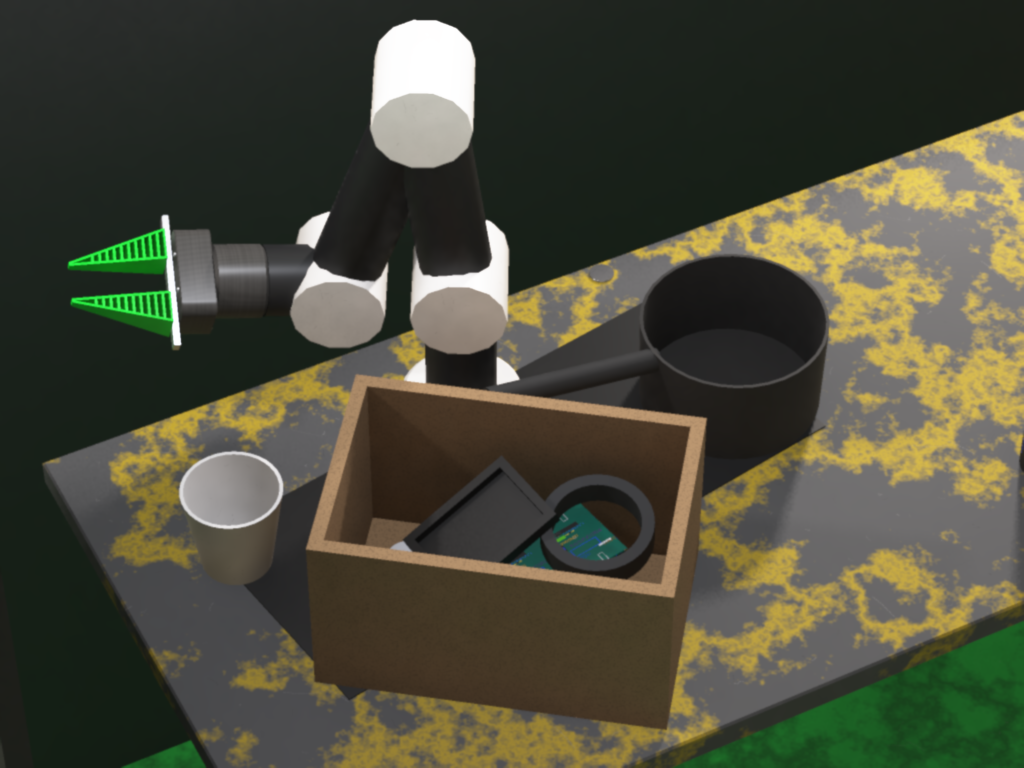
direct distance the cup at <233, 514>–the coin at <601, 273> (m) ... 0.46
the tray at <486, 519> or point <1013, 17> farther away ... point <1013, 17>
the coin at <601, 273> range from camera (m) ... 3.17
the cup at <233, 514> range from camera (m) ... 2.93
distance camera to point <389, 599> (m) ... 2.73
estimated depth of point <876, 507> (m) ... 2.96
distance from camera to point <707, 426> (m) ... 2.98
point <629, 603> range from camera (m) ... 2.68
